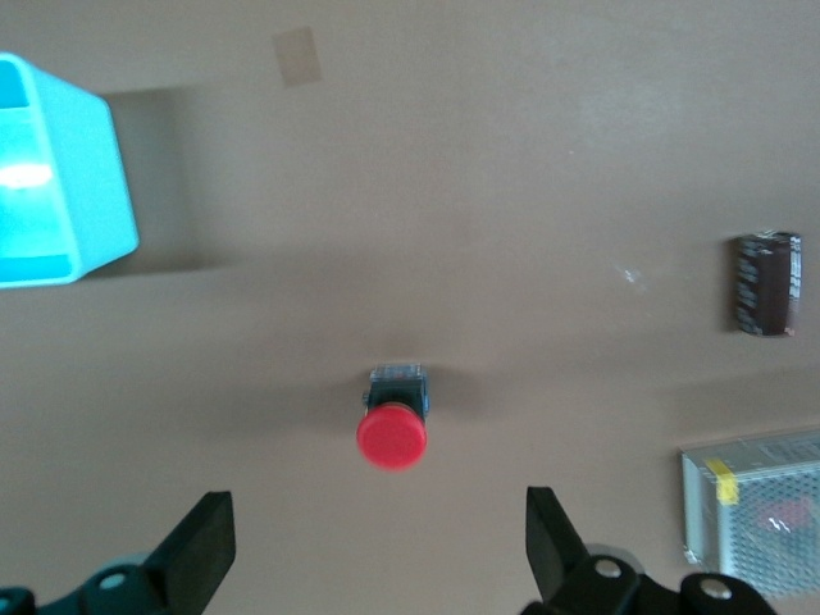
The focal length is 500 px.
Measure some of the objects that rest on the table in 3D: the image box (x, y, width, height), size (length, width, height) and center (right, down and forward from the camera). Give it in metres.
- black cylindrical capacitor: [735, 232, 66, 105], [0.062, 0.030, 0.025], [0.221, -0.016, 0.306] m

